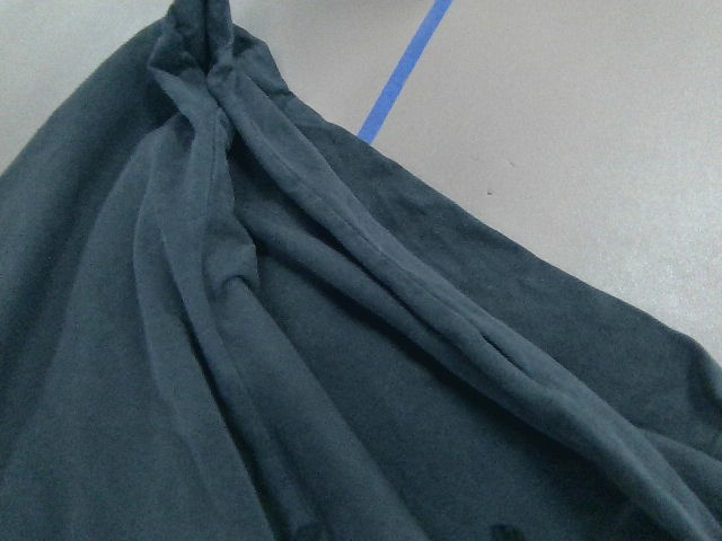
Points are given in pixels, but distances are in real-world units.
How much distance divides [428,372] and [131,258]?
0.445 ft

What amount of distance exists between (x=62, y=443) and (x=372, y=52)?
0.838ft

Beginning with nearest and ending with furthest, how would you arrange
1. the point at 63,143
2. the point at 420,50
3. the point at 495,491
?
the point at 495,491 → the point at 63,143 → the point at 420,50

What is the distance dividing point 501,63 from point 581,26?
54 millimetres

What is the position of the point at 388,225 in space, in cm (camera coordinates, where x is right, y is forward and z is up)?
(1.3, 25.2, 2.1)

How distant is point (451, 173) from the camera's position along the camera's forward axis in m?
0.27

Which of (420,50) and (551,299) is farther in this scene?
(420,50)

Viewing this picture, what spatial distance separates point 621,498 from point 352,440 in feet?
0.33

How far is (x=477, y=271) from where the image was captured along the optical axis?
9.27 inches

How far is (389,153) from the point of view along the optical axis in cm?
27.7

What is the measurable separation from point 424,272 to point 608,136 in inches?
5.09

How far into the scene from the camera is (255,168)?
0.817 feet

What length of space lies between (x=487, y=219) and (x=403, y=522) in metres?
0.14

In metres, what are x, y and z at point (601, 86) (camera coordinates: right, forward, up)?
(0.129, 0.281, 0.098)

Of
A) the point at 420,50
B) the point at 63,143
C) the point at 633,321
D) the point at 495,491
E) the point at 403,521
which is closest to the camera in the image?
the point at 403,521

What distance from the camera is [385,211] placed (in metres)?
0.26

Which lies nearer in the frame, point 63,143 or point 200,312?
point 200,312

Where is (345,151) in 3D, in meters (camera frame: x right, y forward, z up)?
(-0.009, 0.272, 0.061)

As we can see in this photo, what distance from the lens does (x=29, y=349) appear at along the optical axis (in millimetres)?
221

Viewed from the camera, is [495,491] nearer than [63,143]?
Yes

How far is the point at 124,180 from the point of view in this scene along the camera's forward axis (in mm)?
240

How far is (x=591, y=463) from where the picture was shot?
0.633 ft

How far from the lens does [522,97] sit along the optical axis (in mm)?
283
